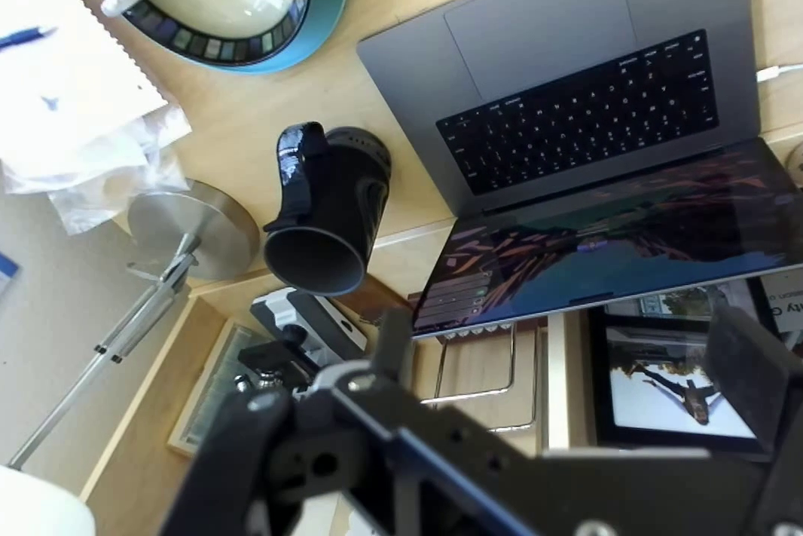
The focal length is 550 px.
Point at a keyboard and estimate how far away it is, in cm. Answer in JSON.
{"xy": [636, 101], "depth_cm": 56.9}
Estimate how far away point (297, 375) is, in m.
0.794
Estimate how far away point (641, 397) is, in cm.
65.2
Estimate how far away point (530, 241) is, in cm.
57.9
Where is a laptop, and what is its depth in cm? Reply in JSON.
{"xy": [572, 97], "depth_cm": 57.2}
